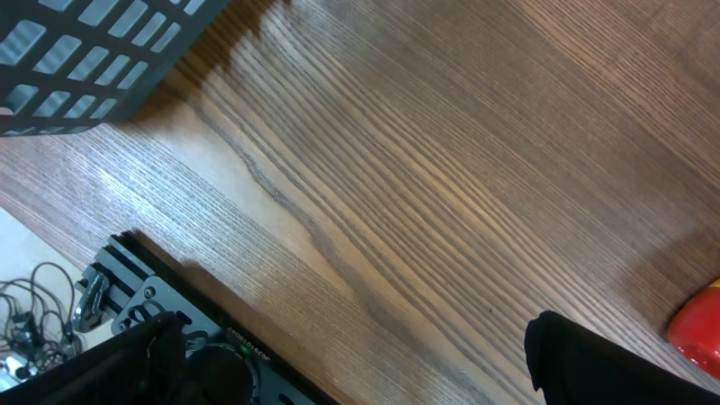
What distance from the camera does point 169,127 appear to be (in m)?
0.318

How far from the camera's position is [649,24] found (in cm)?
29.0

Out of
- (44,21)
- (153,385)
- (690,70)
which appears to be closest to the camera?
(153,385)

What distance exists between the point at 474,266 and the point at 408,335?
0.085 metres

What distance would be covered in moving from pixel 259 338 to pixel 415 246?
0.165 meters

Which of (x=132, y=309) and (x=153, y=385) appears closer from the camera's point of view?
(x=153, y=385)

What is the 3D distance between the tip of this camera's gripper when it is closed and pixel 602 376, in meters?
0.054

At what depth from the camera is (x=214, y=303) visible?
330 mm

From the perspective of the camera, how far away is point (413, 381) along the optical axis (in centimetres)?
32.8

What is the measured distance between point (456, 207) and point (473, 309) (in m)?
0.092

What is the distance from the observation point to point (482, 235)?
312mm

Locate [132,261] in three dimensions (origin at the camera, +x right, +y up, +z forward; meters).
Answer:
(-0.199, -0.050, 0.314)

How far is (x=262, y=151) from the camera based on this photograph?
1.033ft

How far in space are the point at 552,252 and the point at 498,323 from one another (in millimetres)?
77

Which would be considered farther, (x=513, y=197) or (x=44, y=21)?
(x=513, y=197)

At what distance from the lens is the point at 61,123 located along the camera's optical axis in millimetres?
238

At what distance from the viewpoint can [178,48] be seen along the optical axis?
0.927 ft

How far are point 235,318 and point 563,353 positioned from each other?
0.303 metres

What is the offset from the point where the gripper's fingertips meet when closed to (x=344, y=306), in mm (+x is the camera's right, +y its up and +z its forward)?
(-13, -58, 229)

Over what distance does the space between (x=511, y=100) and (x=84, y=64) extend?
0.983 feet

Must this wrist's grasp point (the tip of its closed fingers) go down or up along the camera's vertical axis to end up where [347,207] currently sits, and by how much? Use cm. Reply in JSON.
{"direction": "up", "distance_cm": 3.0}

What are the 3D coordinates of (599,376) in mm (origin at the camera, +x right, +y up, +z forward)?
(48, -35, 73)

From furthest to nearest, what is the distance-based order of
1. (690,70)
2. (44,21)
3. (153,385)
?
1. (690,70)
2. (44,21)
3. (153,385)

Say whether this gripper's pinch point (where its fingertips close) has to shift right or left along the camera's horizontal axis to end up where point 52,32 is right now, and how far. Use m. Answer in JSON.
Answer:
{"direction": "left", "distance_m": 0.149}

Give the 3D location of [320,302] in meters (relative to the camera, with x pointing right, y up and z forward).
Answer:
(-0.036, -0.088, 0.325)

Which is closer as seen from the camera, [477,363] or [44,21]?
[44,21]

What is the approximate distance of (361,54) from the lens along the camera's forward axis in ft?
0.995
